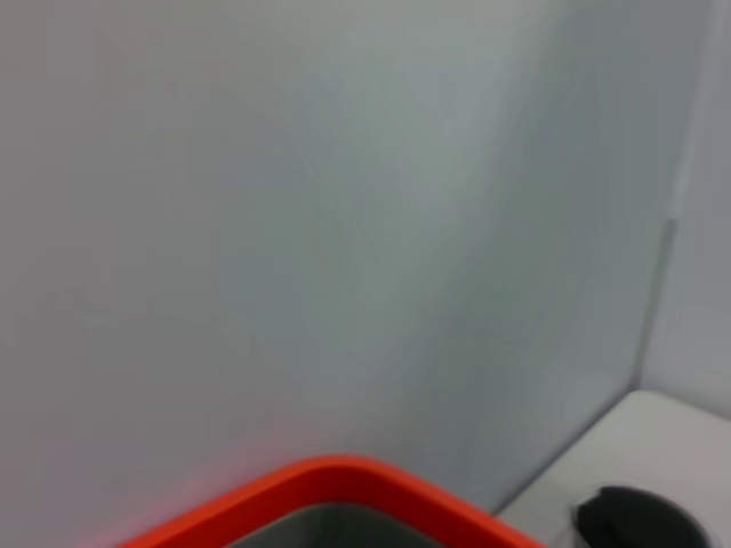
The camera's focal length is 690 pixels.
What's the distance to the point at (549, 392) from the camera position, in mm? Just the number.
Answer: 641
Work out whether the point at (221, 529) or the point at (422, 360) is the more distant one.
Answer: point at (422, 360)
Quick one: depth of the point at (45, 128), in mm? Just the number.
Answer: 223
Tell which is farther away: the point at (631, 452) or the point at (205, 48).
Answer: point at (631, 452)
